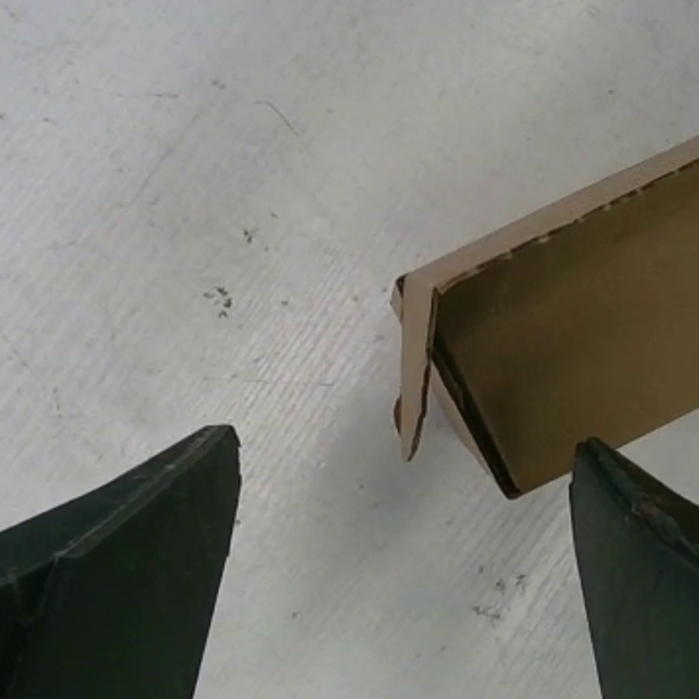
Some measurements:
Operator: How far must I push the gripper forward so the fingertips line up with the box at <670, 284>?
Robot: 2.1 inches
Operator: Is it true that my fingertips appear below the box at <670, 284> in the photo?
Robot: Yes
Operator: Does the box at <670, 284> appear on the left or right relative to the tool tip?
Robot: Right
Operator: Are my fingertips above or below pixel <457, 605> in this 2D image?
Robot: Above
